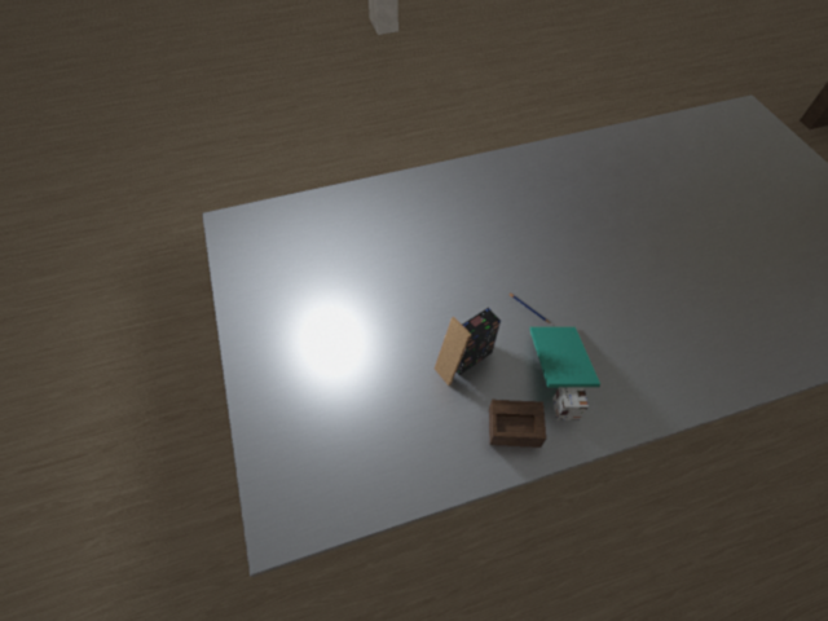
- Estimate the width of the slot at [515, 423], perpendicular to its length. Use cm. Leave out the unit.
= 4.0
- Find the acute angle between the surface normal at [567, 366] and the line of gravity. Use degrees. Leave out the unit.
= 22
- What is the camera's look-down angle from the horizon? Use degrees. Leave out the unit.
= 57
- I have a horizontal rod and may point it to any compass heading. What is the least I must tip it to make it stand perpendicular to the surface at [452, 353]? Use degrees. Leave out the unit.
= 11
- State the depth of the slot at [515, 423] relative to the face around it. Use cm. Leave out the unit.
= 1.4
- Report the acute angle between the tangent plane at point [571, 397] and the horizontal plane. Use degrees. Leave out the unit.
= 1
